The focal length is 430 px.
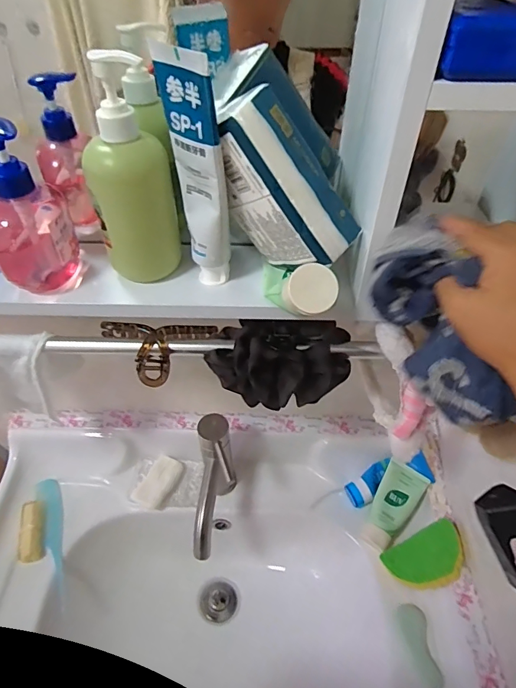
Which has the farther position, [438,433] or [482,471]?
[438,433]

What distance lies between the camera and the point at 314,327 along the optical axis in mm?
448

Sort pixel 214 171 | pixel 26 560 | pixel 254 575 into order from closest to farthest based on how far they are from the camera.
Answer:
pixel 214 171 < pixel 26 560 < pixel 254 575

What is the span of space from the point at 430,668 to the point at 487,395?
45.8cm

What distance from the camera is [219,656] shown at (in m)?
0.710

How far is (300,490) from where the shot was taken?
74.0cm

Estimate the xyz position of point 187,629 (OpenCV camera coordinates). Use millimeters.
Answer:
(-118, 479, 728)

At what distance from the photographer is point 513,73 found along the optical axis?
0.878 feet

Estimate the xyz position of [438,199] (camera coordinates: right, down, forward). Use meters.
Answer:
(0.286, -0.229, 0.688)

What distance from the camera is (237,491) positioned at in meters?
0.729

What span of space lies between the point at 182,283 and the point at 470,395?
280 millimetres

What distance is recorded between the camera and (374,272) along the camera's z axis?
13.90 inches

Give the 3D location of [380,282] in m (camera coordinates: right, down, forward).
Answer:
(0.099, -0.050, 0.350)

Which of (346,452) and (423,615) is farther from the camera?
(346,452)

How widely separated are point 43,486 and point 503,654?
69.6cm

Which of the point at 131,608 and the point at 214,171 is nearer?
the point at 214,171

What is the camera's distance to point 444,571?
60.1 cm

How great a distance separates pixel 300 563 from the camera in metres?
0.717

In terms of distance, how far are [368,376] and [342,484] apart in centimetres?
23.7

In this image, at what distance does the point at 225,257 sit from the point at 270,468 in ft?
1.548

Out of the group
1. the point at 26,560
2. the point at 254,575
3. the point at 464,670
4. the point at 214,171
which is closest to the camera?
the point at 214,171

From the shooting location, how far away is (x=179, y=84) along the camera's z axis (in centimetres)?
30.6

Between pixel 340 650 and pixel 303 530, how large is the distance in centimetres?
17.1
